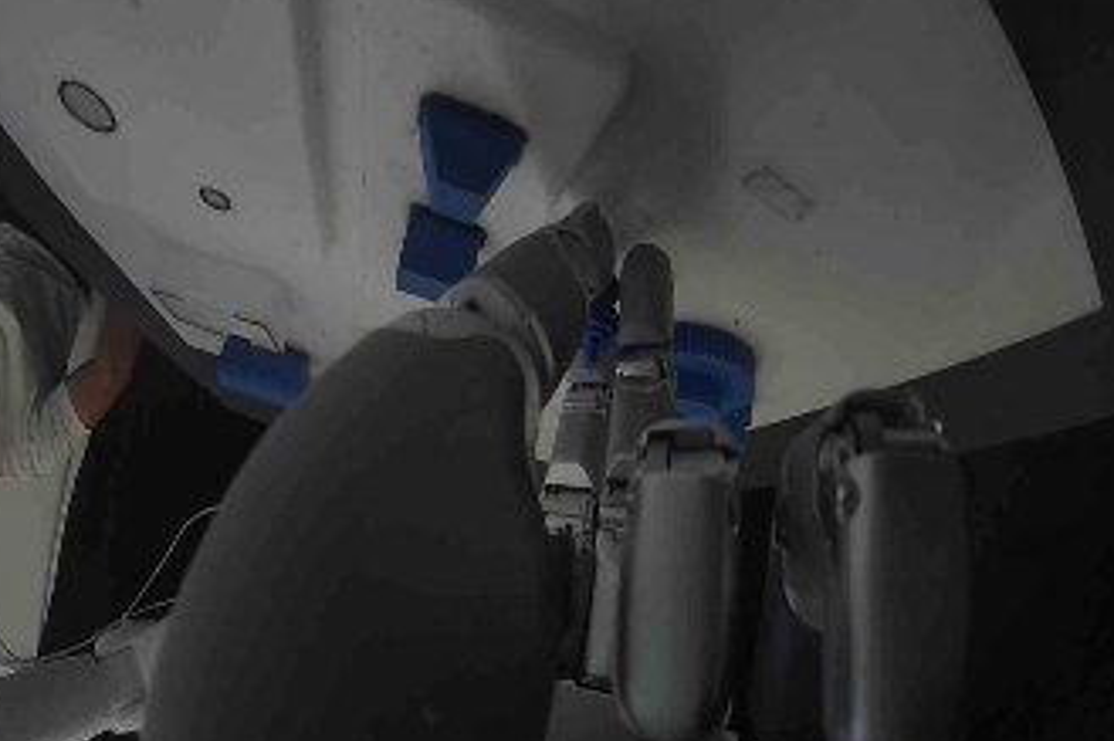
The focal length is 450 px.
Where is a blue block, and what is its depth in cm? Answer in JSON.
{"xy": [468, 153], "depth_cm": 8.4}
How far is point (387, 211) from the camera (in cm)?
12.2
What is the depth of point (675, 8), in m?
0.065
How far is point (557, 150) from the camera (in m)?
0.091
